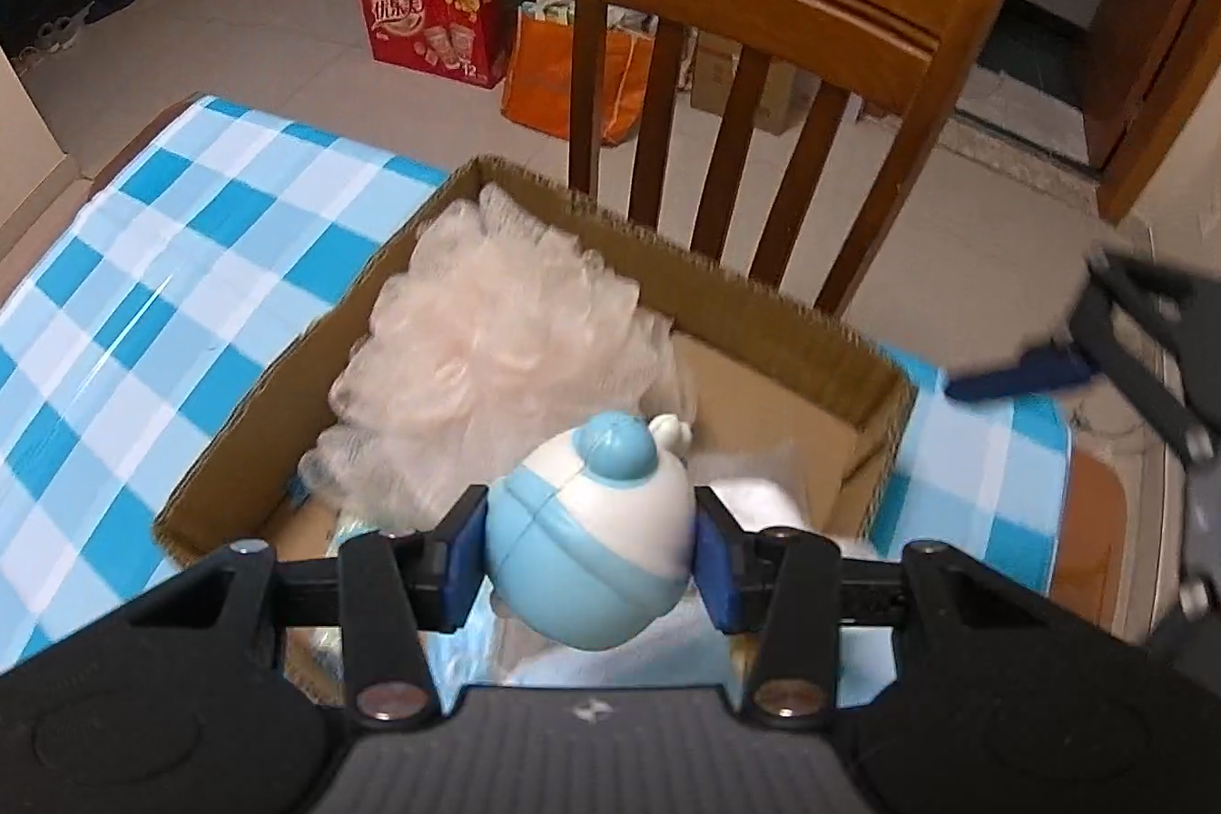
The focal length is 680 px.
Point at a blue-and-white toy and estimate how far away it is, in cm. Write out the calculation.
Position in the image: (595, 531)
Edges: (485, 531), (693, 531)
Size in pixels = 693 - 485 = 208 px
Real size: about 4.0 cm
Depth = focal length * real size / size in pixels = 680 * 4.0 / 208 = 13.1 cm
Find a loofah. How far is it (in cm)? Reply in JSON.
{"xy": [500, 358], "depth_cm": 23.0}
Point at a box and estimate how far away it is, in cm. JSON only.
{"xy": [791, 313], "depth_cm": 30.2}
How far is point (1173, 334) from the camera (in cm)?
13.2
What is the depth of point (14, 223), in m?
1.42
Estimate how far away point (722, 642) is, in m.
0.21
